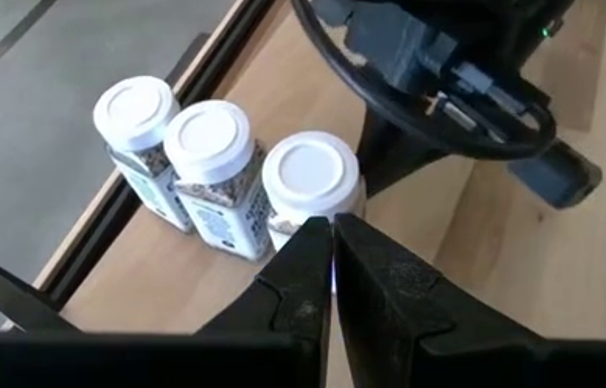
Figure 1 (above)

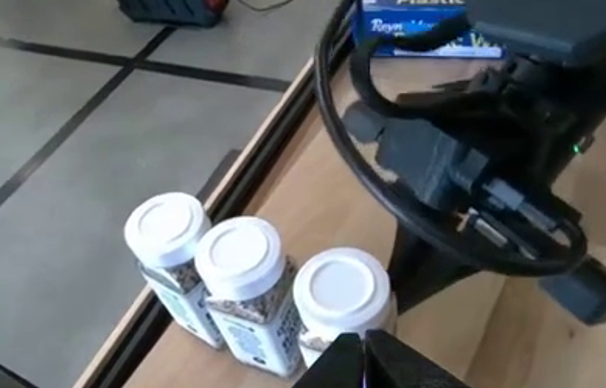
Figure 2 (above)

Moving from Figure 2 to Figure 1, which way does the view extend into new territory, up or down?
Down.
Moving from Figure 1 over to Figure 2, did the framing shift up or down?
Up.
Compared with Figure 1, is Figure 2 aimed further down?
No.
